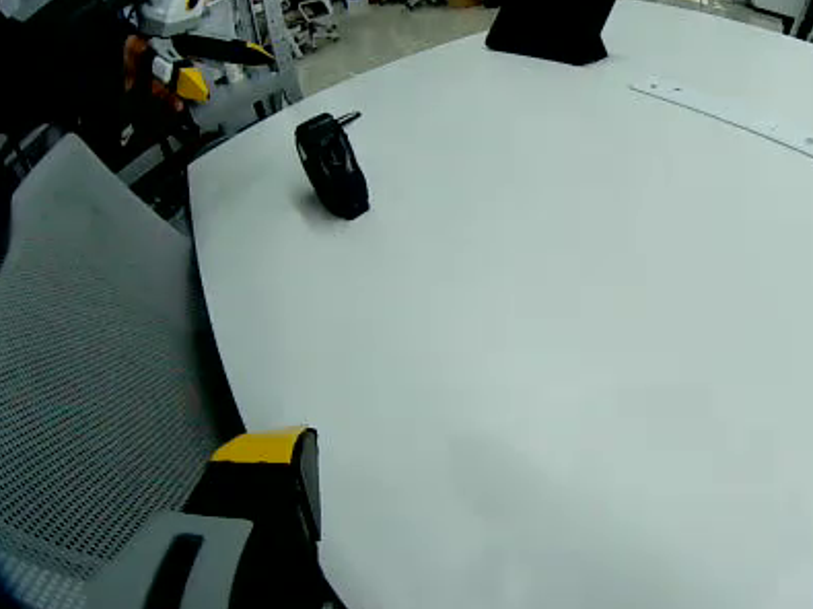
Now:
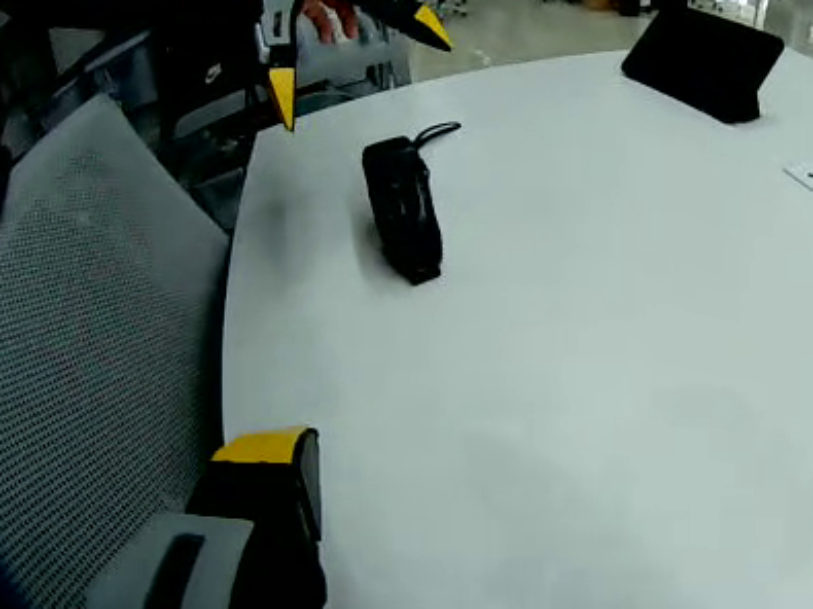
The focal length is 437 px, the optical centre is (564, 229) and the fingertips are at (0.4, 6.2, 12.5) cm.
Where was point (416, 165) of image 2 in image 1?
[338, 129]
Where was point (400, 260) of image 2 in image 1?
[336, 202]
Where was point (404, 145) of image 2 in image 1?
[326, 117]
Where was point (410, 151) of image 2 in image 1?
[332, 121]
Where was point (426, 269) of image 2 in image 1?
[359, 205]
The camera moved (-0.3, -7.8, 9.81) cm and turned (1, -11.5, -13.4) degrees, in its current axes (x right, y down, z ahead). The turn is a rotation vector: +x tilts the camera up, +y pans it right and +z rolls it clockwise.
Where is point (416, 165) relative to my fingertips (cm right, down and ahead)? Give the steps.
Same point in image 1: (338, 129)
Lens distortion: too large to triangulate
Estimated depth ≈ 29.2 cm
Right of the camera ≈ -10.3 cm
Down from the camera ≈ -4.5 cm
Offset = (right, down, depth) − fingertips = (-10.3, -4.5, 29.2) − (0.4, 6.2, 12.5) = (-10.7, -10.7, 16.7) cm
Is that point where the fingertips would close? no
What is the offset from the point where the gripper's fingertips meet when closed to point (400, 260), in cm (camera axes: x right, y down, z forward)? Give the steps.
Same point in image 1: (336, 202)
Lens distortion: too large to triangulate
Estimated depth ≈ 30.2 cm
Right of the camera ≈ -11.9 cm
Down from the camera ≈ 2.3 cm
Offset = (right, down, depth) − fingertips = (-11.9, 2.3, 30.2) − (0.4, 6.2, 12.5) = (-12.3, -3.9, 17.7) cm
Is that point where the fingertips would close? no
